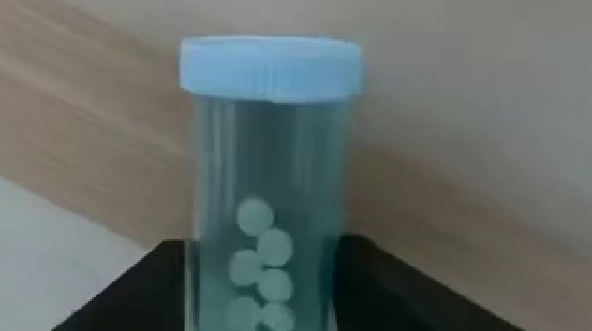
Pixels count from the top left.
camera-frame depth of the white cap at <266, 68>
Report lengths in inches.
3.4 in
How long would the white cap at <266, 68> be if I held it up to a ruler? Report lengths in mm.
27 mm
